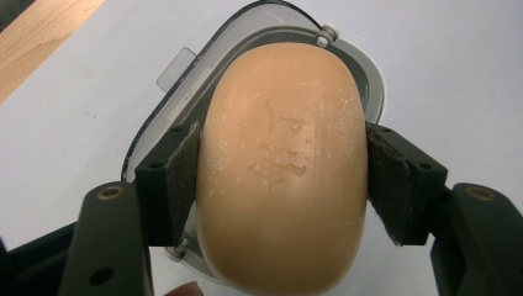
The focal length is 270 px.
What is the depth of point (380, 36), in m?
0.182
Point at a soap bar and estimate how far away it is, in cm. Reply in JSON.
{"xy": [281, 174], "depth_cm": 7.8}
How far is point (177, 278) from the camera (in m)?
0.157
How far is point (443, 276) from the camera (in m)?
0.068
